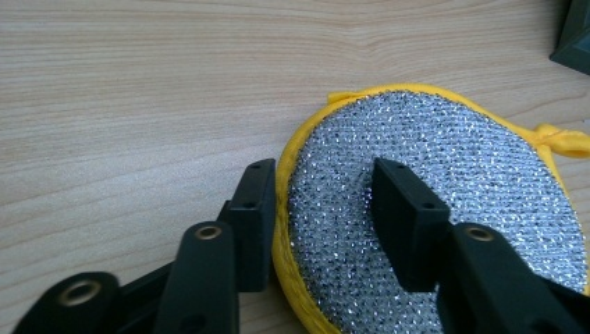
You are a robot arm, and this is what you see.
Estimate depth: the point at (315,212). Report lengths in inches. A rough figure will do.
4 inches
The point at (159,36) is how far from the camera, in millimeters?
145 millimeters
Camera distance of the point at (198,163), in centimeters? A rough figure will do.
12 centimeters
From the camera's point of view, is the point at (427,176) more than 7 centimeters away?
yep
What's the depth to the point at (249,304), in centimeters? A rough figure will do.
11 centimeters
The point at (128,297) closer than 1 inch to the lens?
nope
